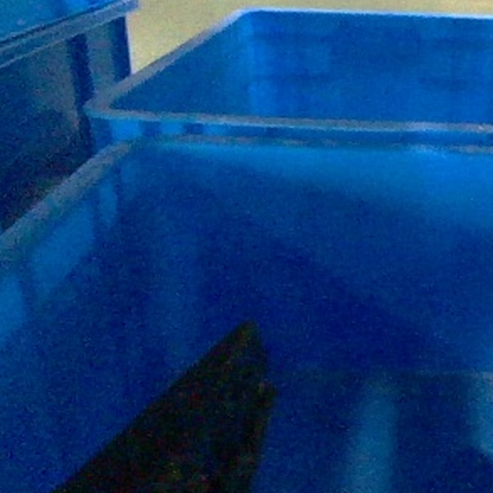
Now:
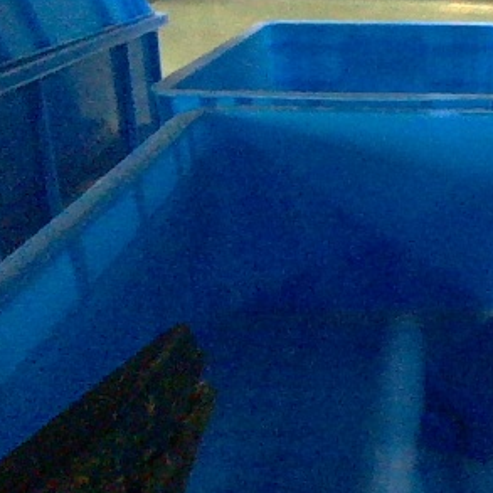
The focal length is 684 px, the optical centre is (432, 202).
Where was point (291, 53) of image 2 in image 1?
[275, 43]
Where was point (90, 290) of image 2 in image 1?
out of view
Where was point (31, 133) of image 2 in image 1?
out of view
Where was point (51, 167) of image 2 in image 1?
out of view
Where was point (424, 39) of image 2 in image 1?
[421, 33]
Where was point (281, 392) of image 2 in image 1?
hidden
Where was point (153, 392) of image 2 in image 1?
on the gripper
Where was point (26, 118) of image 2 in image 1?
out of view
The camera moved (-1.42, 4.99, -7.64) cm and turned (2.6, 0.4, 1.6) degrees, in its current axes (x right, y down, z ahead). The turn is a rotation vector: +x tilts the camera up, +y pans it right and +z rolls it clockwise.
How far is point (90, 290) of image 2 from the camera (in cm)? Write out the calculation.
In image 1: out of view, so can't triangulate
Estimated depth ≈ 28.8 cm
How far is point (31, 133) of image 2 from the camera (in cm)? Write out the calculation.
In image 1: out of view, so can't triangulate
Estimated depth ≈ 57.9 cm
